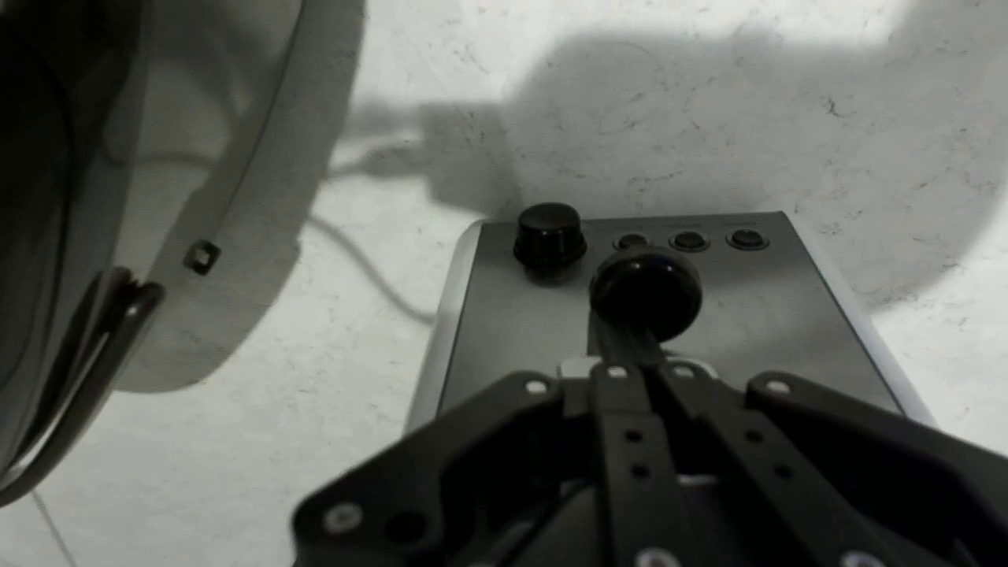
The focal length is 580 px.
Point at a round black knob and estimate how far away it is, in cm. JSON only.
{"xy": [551, 245], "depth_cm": 22.0}
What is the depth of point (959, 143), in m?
0.247
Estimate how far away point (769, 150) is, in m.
0.255
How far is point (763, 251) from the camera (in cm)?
22.1
